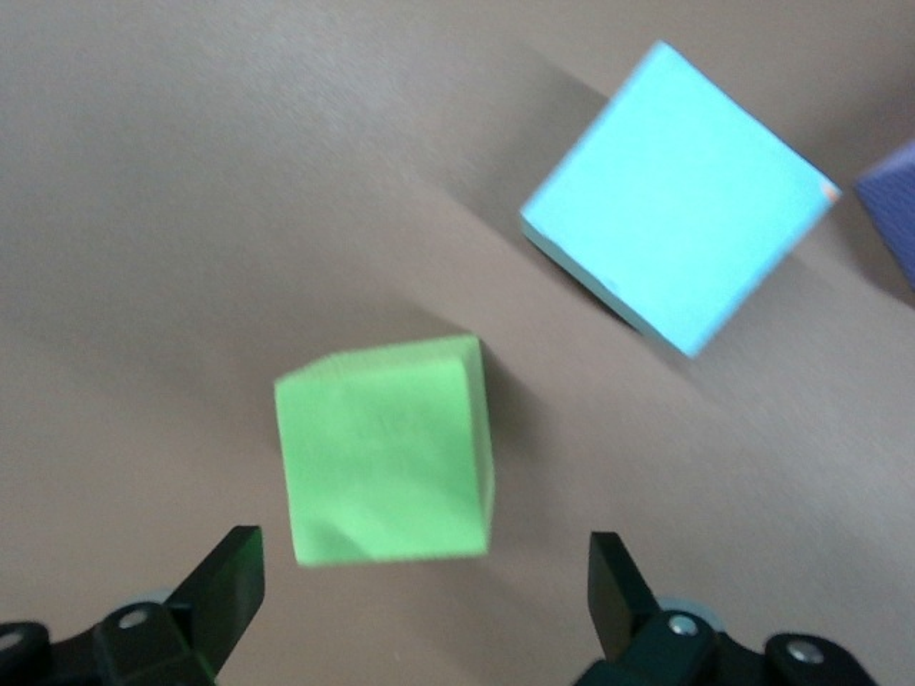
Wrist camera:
The purple block at (x=884, y=189) is located 190 millimetres from the end effector's fingertips.
